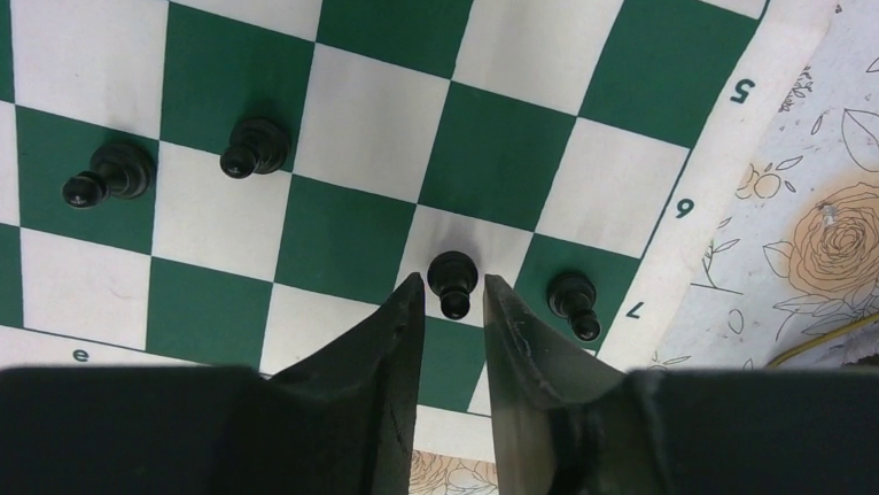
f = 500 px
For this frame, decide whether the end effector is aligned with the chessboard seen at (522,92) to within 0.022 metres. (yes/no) No.
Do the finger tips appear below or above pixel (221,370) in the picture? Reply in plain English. The finger tips appear above pixel (221,370) in the picture.
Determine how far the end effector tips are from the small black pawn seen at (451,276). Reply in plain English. That's about 0.003 metres.
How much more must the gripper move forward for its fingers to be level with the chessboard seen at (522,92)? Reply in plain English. Close to 0.034 metres.
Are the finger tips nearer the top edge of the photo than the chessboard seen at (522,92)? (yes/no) No.
